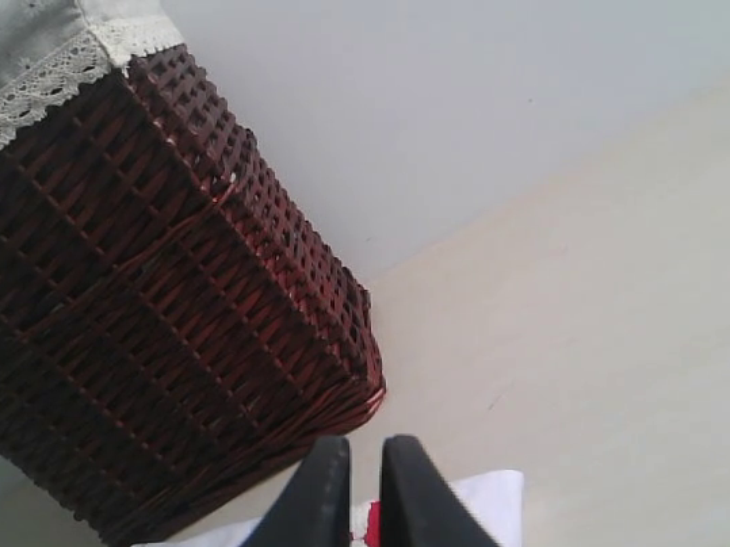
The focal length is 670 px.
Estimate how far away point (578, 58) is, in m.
0.623
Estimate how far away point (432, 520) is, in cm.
8.6
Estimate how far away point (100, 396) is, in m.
0.498
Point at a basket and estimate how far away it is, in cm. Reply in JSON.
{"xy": [152, 335], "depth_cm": 48.1}
